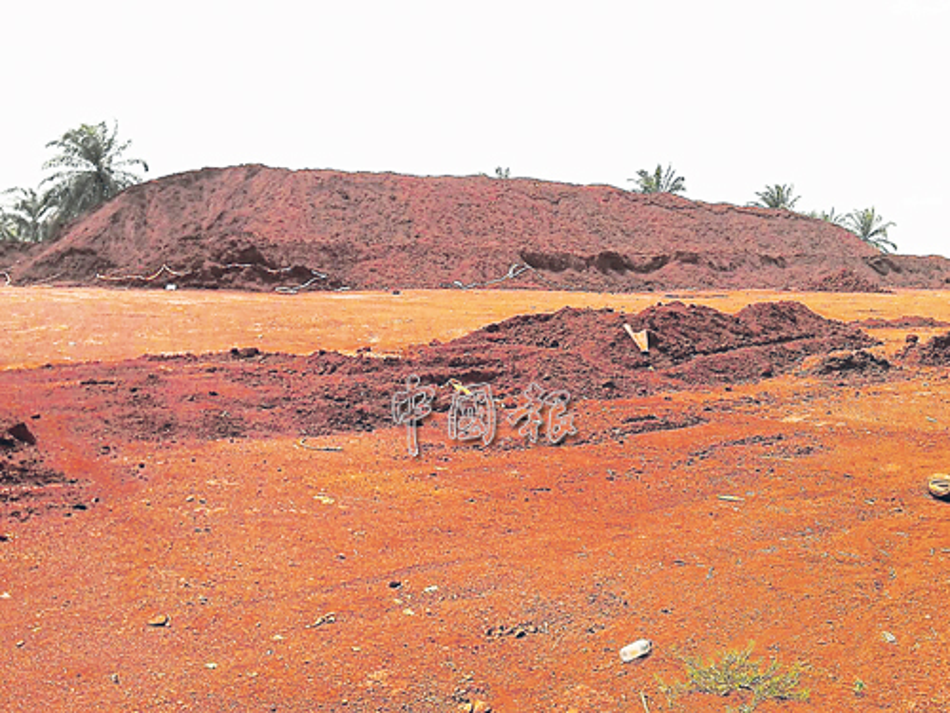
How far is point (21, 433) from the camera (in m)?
6.949
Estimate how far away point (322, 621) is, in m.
4.086
